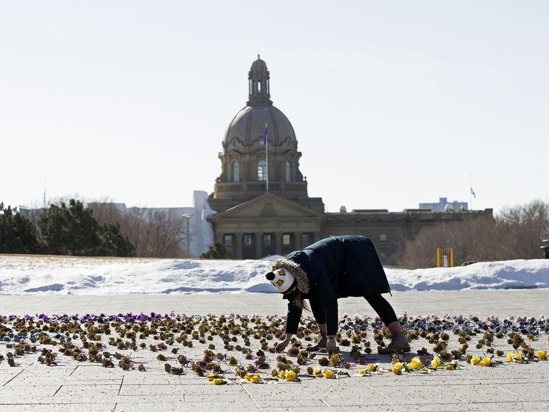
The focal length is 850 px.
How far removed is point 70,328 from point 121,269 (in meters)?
15.8

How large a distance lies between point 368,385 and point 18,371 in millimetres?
3448

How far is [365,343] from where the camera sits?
408 inches

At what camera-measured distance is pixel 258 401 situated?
22.4 ft

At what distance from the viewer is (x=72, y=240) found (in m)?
49.4

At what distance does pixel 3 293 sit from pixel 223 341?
14821 mm

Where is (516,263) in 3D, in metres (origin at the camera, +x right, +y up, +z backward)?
(7.86, -1.88, -27.78)

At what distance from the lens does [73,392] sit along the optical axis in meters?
7.17

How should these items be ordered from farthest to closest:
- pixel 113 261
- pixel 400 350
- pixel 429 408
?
1. pixel 113 261
2. pixel 400 350
3. pixel 429 408

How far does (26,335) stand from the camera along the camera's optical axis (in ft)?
38.3

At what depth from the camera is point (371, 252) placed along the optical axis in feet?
33.1

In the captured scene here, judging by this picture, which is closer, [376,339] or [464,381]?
[464,381]

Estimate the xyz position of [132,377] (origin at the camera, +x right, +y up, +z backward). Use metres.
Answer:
(-1.35, -1.63, -8.11)

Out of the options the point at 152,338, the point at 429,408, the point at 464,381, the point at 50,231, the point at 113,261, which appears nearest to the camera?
the point at 429,408

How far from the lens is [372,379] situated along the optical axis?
8013 millimetres

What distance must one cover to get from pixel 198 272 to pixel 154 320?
1315 cm

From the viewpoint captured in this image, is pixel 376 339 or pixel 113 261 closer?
pixel 376 339

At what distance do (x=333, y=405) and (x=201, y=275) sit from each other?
20196 mm

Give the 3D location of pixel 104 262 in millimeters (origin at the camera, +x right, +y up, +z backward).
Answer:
(-6179, -2060, -31156)

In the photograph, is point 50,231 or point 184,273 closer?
point 184,273

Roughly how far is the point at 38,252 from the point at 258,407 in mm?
43886

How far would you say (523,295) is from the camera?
21703 millimetres

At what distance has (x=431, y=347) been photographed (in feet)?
34.6
